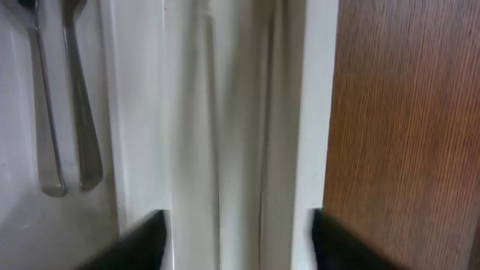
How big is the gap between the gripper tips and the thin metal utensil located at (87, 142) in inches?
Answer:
About 5.5 inches.
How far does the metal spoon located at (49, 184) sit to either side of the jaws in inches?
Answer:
Left 5.6 inches.
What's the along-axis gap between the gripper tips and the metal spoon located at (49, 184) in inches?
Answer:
About 3.0 inches.
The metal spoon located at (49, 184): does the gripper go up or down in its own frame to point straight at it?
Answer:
Down.
